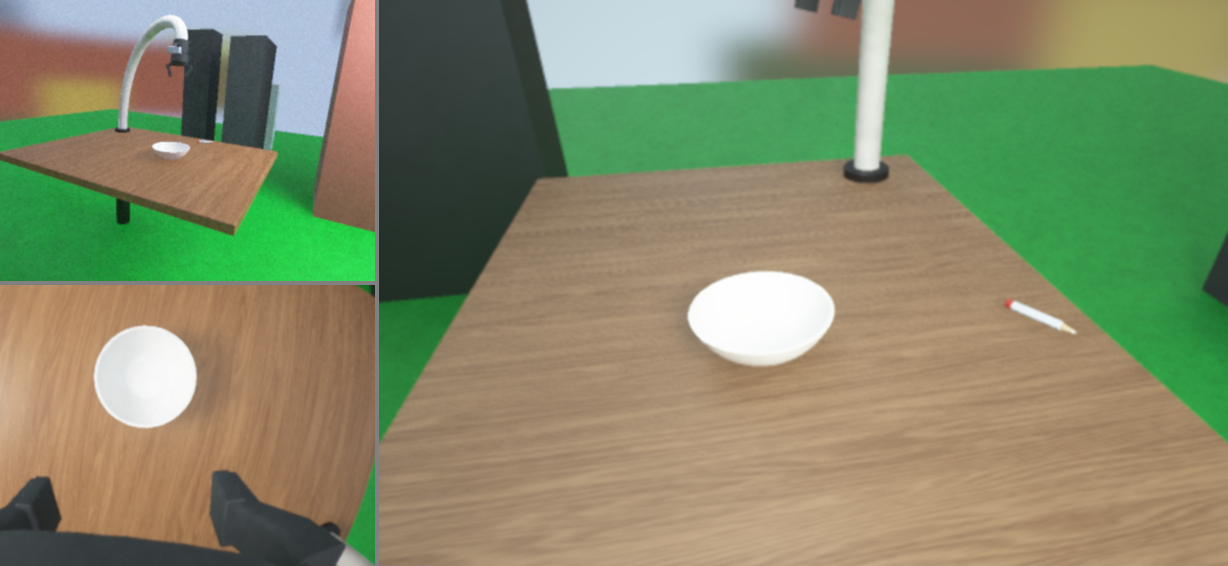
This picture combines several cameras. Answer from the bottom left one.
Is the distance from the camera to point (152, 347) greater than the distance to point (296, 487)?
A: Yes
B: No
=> B
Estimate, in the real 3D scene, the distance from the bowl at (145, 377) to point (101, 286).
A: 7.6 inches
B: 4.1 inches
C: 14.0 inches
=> A
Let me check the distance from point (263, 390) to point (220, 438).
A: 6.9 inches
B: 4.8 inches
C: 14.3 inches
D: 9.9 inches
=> B
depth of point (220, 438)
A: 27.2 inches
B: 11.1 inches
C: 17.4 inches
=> C
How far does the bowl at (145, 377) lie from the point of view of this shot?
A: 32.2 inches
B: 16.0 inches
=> B
